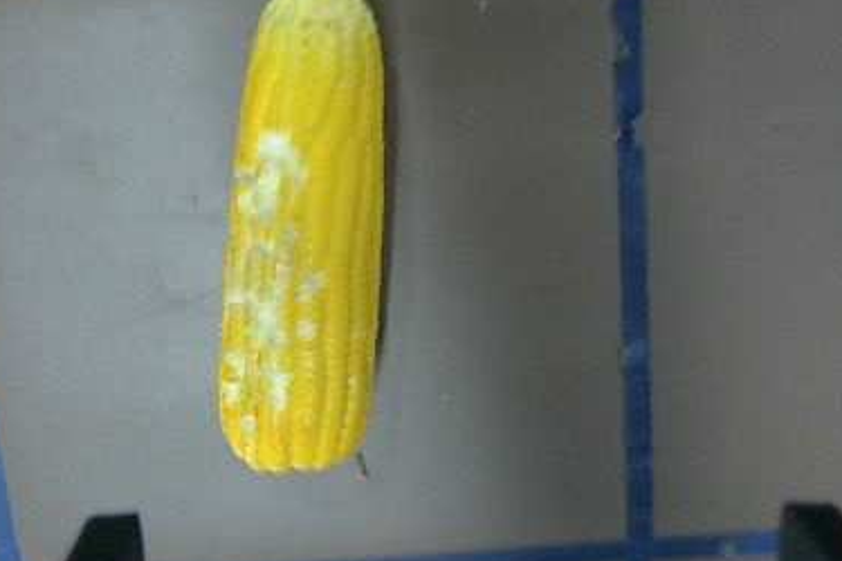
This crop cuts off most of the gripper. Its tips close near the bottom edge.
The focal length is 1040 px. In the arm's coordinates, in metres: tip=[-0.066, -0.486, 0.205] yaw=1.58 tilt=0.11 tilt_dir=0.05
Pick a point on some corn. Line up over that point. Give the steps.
Corn: pixel (304, 243)
Spot straight below the gripper: (408, 198)
Error right in the picture ≈ -0.033 m
Error up in the picture ≈ -0.002 m
Picture right, in the arm's axes = (cos(yaw), sin(yaw)) = (cos(1.58), sin(1.58)) = (-0.009, 1.000)
Picture up, in the arm's axes = (-sin(yaw), cos(yaw)) = (-1.000, -0.009)
Move = error right * picture right + error up * picture up = -0.033 * (-0.009, 1.000) + (-0.002) * (-1.000, -0.009) = (0.002, -0.033) m
Goal = tip + move = (-0.066, -0.486) + (0.002, -0.033) = (-0.064, -0.519) m
Distance to move = sqrt(0.002^2 + (-0.033)^2) = 0.033 m
Lined up already (within 0.02 m)? 0.033 >= 0.02, so no
